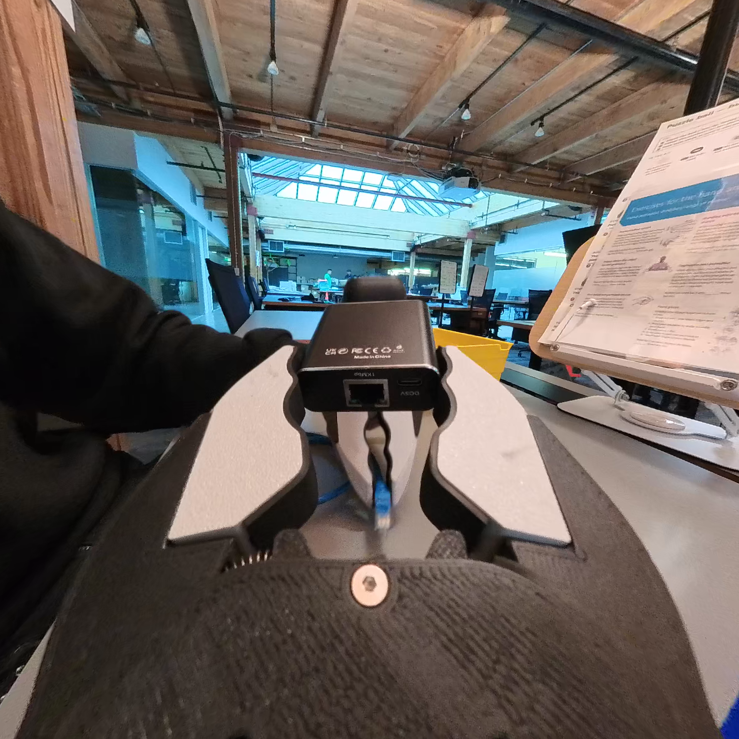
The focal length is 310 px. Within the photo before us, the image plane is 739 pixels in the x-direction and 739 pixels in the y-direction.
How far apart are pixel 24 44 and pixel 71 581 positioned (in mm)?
978

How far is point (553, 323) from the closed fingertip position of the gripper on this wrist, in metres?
0.486

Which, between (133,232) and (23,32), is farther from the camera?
(133,232)

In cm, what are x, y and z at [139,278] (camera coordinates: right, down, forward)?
(-365.0, -143.6, 491.3)

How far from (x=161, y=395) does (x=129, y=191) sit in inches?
237.19

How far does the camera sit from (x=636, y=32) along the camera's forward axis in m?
2.600

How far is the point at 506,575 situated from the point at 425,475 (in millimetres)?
31

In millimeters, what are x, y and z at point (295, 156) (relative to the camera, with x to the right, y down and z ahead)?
(-1169, -3367, 4891)

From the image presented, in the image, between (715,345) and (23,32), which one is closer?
(715,345)

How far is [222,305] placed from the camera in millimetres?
1297

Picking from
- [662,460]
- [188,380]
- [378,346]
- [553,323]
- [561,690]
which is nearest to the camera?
[561,690]

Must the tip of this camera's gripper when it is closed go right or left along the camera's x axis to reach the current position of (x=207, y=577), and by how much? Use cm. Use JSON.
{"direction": "left", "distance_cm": 2.9}

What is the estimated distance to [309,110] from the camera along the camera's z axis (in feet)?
15.020

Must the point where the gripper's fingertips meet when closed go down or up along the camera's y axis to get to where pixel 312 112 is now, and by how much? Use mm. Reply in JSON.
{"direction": "up", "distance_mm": 3835}

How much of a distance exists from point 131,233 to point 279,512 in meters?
6.282

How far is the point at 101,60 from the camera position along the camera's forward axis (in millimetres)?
3456

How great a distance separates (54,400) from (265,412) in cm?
35.2

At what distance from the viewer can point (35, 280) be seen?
262 millimetres

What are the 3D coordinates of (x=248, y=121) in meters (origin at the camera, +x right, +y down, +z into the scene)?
(-1.804, -3.680, 4.607)

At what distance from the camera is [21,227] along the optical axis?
26.6 centimetres

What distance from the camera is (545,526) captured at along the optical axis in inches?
2.45

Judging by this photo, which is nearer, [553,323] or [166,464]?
[166,464]

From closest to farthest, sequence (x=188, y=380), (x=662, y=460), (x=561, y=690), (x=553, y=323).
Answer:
(x=561, y=690)
(x=188, y=380)
(x=662, y=460)
(x=553, y=323)

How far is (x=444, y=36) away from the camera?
3.175 m

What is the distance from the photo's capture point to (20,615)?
0.203 metres

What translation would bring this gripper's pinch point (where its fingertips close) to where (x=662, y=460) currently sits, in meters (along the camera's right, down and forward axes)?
(0.349, 0.116, 0.224)

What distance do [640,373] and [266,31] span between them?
4.731 m
